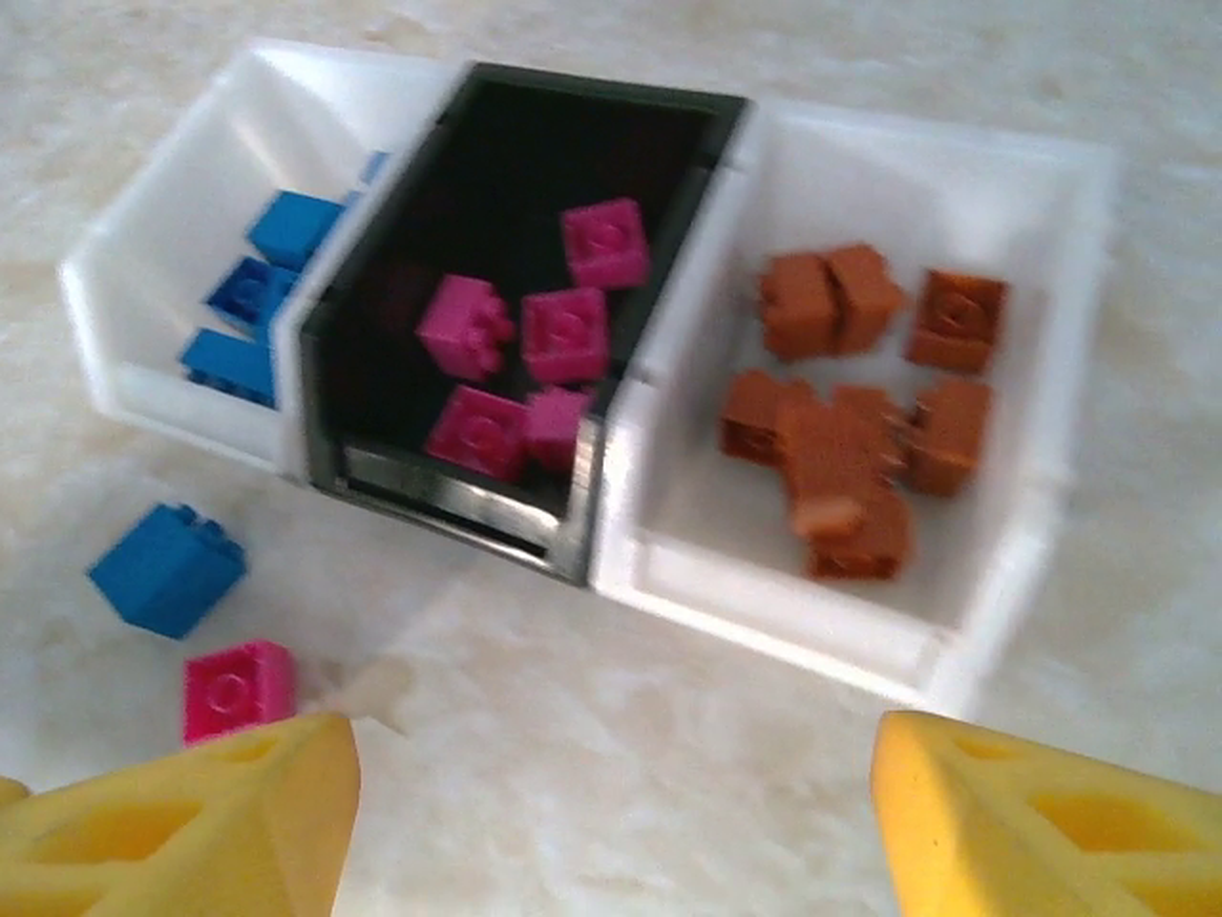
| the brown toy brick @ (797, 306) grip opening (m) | 0.028 |
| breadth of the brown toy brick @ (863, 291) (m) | 0.024 |
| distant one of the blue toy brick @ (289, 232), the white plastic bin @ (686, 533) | blue toy brick |
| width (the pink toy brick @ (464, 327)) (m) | 0.035 |
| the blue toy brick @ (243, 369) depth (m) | 0.317 |
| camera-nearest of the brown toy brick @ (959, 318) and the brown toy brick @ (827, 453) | brown toy brick @ (827, 453) |
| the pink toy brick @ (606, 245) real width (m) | 0.034 |
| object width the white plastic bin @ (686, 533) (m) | 0.122 |
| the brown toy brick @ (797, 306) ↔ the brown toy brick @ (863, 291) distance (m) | 0.025 |
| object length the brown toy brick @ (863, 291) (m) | 0.040 |
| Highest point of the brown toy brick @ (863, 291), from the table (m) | 0.037 |
